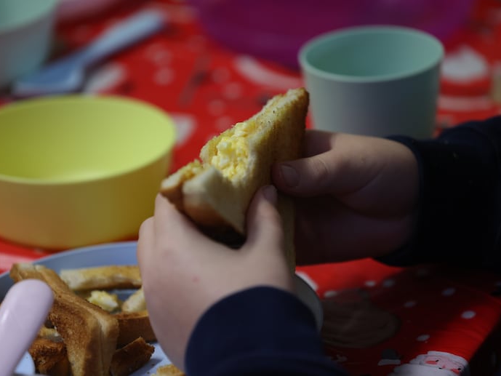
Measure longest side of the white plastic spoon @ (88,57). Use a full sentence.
The span of the white plastic spoon @ (88,57) along its longest direction is 5 in.

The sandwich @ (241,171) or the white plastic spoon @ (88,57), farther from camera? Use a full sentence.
Between the sandwich @ (241,171) and the white plastic spoon @ (88,57), the object deeper in the scene is the white plastic spoon.

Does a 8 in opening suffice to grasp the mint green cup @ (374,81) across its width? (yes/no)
yes

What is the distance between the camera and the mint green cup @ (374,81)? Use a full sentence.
The camera sees the mint green cup @ (374,81) at a depth of 26 in.

